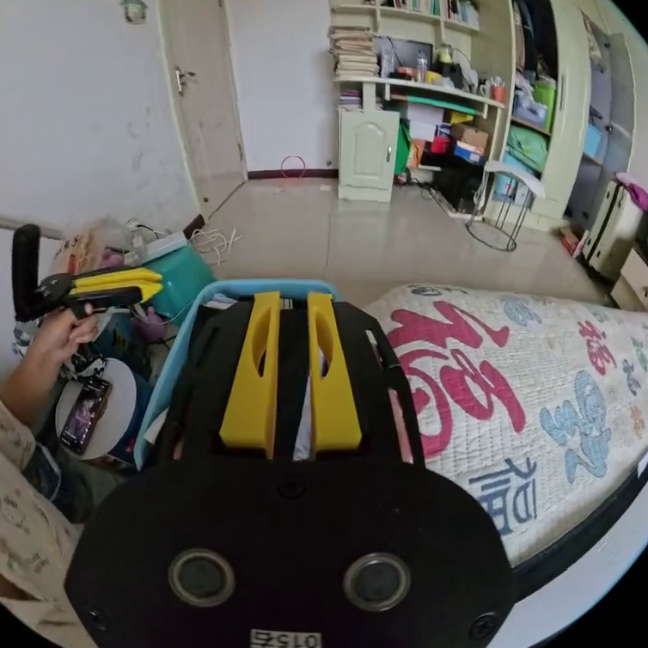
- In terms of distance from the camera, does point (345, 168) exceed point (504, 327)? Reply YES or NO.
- YES
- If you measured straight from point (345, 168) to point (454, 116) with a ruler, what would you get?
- approx. 1.21m
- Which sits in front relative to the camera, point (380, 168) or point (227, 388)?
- point (227, 388)
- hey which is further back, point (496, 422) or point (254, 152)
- point (254, 152)
